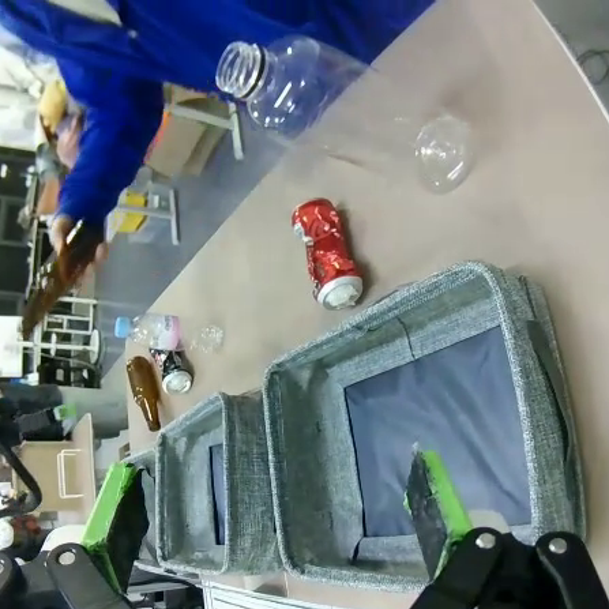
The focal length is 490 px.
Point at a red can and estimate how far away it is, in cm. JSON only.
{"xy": [329, 251], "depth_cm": 51.9}
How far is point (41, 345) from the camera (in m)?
4.59
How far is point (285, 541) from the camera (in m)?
0.46
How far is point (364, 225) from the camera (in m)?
0.52
